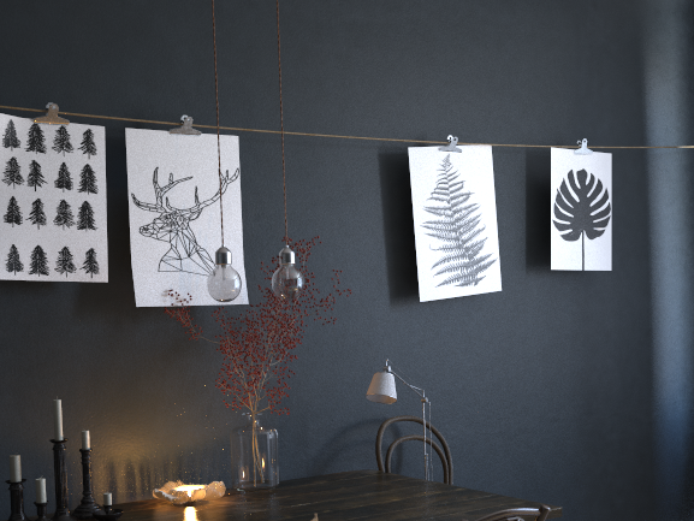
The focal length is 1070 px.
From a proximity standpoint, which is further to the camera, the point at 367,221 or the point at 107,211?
the point at 367,221

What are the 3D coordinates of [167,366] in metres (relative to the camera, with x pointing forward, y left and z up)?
(4.03, 0.68, -0.40)

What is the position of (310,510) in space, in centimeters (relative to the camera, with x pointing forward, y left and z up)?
(350, 12, -83)

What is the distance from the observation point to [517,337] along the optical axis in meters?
4.99

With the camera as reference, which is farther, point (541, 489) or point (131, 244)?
point (541, 489)

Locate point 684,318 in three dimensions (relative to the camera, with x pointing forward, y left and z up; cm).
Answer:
(564, -179, -31)

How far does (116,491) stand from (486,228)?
2.00 meters

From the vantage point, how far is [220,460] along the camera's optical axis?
4.12 metres

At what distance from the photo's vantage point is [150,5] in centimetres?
407

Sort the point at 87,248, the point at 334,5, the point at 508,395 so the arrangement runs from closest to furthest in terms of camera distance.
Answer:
the point at 87,248 < the point at 334,5 < the point at 508,395

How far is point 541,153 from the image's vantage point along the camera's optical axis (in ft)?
16.8

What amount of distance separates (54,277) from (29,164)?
1.29 feet

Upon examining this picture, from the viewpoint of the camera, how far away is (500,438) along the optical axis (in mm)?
4907

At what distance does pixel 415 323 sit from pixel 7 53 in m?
1.99

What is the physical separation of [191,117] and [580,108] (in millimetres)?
2084

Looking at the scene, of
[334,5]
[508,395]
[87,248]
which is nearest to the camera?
[87,248]

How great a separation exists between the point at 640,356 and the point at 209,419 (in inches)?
95.9

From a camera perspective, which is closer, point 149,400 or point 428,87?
point 149,400

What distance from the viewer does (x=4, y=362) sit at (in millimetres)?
3692

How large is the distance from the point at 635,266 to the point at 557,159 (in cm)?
81

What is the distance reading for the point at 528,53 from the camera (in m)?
5.10

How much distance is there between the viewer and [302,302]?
4360mm

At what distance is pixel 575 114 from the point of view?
207 inches
